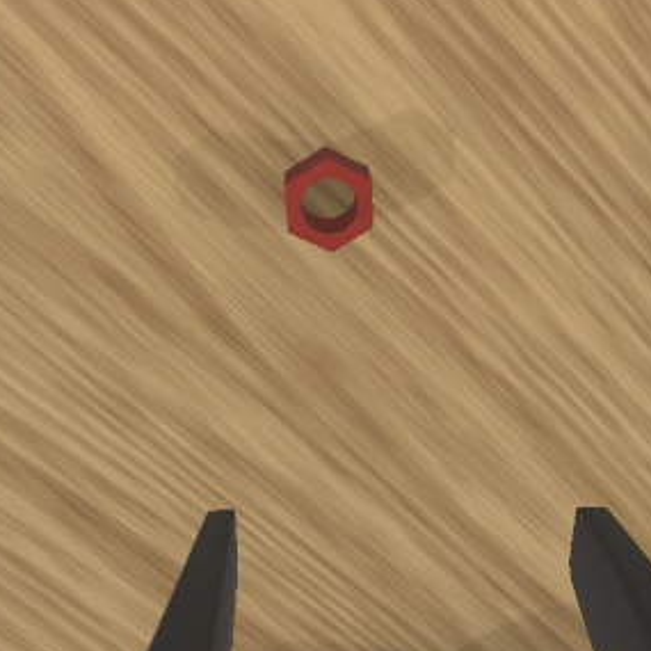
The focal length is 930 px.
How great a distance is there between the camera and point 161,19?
0.638 feet

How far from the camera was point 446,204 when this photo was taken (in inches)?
8.51

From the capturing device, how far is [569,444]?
9.76 inches

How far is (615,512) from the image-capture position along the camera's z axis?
0.849 feet

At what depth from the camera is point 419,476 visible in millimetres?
250

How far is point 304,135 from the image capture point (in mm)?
207
